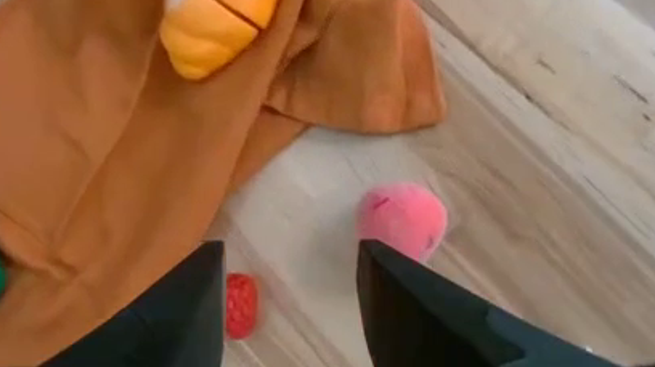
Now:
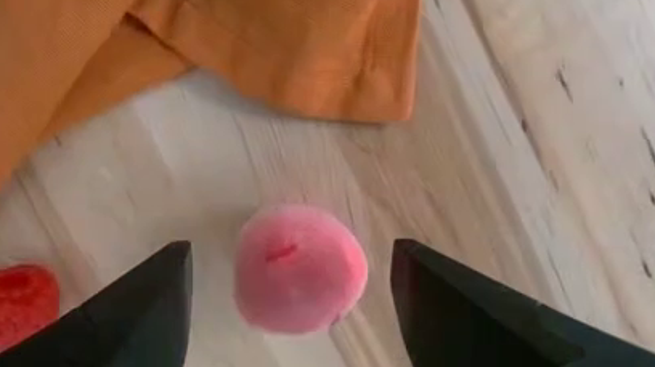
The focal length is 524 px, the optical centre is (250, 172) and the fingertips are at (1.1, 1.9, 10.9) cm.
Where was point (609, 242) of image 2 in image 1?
[627, 157]
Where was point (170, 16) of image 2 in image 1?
[288, 100]
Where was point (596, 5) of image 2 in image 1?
[545, 13]
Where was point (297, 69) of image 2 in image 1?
[367, 107]
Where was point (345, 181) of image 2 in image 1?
[421, 167]
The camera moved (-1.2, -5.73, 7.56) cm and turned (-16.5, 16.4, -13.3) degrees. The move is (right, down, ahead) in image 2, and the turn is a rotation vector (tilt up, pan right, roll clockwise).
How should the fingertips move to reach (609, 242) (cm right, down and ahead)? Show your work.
Same point in image 1: (627, 157)
Lens distortion: small
Corrected for the turn = (627, 157) rotated by (16.5, -16.4, 13.3) degrees = (451, 77)
Parallax in y = 77 - 242 = -165 px
Pixels from centre = 77 - 172 = -95 px
Depth = (focal length * move down - pixels from centre * move ahead) / parallax = (524 * (-5.73) - (-95) * 7.56) / (-165) = (-3002.52 - (-718.2)) / (-165) = -2284.32 / (-165) = 13.8 cm
Right of the camera ~ 9.6 cm
Down from the camera ~ 1.9 cm
Offset = (right, down, depth) - fingertips = (9.6, 1.9, 13.8) - (1.1, 1.9, 10.9) = (8.5, 0.0, 2.9) cm
Between the fingers? no
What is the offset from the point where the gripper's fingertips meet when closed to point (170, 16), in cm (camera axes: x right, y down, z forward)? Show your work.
Same point in image 1: (288, 100)
Lens distortion: small
Corrected for the turn = (288, 100) rotated by (16.5, -16.4, 13.3) degrees = (170, -73)
Parallax in y = -73 - 16 = -89 px
Pixels from centre = -73 - 172 = -245 px
Depth = (focal length * move down - pixels from centre * move ahead) / parallax = (524 * (-5.73) - (-245) * 7.56) / (-89) = (-3002.52 - (-1852.2)) / (-89) = -1150.32 / (-89) = 12.9 cm
Right of the camera = (x - centre x) * depth / focal length = (170 - 250) * 12.9 / 524 = -2.0 cm
Down from the camera = (y - centre y) * depth / focal length = (16 - 172) * 12.9 / 524 = -3.8 cm
Offset = (right, down, depth) - fingertips = (-2.0, -3.8, 12.9) - (1.1, 1.9, 10.9) = (-3.1, -5.7, 2.0) cm
Between the fingers? no
